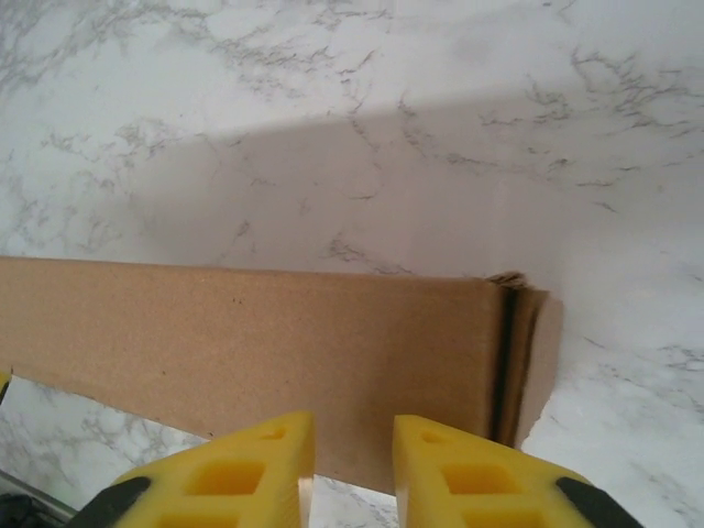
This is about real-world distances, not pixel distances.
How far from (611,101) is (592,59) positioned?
2.6 cm

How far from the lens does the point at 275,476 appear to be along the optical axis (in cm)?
6.5

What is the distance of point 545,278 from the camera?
234 millimetres

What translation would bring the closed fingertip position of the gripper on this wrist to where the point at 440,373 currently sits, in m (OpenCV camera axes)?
(0.020, -0.011, 0.009)

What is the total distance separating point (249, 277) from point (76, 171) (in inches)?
17.07

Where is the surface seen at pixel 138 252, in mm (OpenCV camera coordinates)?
(-198, -14, 399)

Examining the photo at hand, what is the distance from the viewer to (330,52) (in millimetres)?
312

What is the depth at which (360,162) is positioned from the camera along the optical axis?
0.964 ft

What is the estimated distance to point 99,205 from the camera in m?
0.43

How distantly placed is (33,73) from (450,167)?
0.54m

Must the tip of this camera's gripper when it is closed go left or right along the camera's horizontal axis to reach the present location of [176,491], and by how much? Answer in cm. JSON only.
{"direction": "left", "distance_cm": 2.6}

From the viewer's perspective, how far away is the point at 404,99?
28.2 centimetres

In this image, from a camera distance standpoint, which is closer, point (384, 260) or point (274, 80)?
point (384, 260)

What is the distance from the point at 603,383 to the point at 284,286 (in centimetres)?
18.2

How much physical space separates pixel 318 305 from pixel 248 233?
23.3cm

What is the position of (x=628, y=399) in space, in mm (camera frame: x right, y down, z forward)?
(137, 65, 212)

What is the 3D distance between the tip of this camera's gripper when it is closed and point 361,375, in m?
0.02

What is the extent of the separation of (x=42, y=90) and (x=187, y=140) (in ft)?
0.89

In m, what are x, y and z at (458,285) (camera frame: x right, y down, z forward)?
(0.025, 0.004, 0.100)

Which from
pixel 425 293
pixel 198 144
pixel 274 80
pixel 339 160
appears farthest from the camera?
pixel 198 144

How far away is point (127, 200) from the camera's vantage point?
41.2 cm

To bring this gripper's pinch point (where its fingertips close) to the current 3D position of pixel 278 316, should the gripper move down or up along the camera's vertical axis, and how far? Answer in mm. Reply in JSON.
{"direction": "up", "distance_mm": 22}

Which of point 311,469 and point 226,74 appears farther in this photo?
point 226,74

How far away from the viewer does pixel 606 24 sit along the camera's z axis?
22.9cm

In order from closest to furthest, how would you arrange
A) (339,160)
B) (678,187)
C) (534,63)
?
(678,187) → (534,63) → (339,160)

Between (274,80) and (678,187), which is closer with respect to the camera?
(678,187)

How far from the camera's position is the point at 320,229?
305mm
